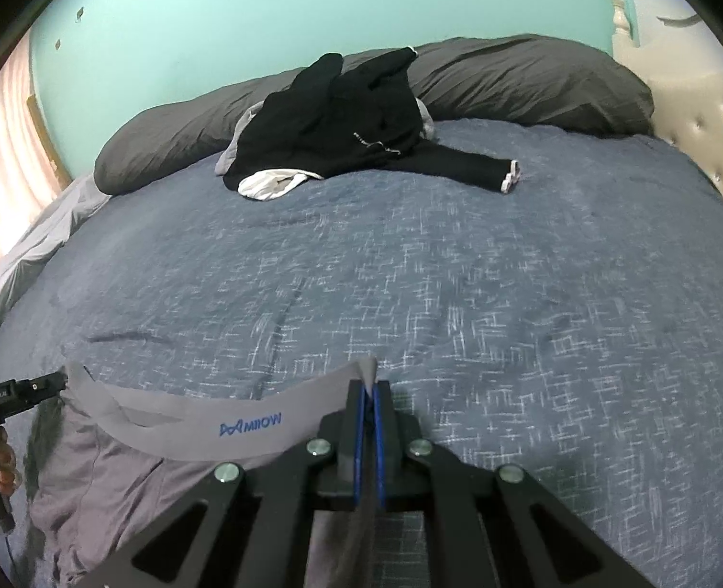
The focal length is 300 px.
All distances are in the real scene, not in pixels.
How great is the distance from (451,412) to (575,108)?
0.718 m

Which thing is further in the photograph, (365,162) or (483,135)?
(483,135)

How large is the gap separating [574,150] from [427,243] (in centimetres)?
43.6

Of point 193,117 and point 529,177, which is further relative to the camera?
point 193,117

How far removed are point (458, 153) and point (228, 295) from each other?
0.345 meters

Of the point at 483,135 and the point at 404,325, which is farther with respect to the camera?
the point at 483,135

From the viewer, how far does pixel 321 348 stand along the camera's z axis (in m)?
0.191

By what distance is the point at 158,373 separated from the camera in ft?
0.636

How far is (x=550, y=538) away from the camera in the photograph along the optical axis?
3.9 centimetres

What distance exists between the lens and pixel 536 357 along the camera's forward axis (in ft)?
0.513

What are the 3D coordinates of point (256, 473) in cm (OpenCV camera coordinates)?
(-2.9, 4.8, 6.5)

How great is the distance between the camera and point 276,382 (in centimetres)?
17.7

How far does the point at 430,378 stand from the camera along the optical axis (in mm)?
161

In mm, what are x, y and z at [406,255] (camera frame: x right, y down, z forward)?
(38, -32, 247)

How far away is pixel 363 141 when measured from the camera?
0.434 m

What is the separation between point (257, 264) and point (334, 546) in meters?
0.247

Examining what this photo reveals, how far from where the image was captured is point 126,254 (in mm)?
381
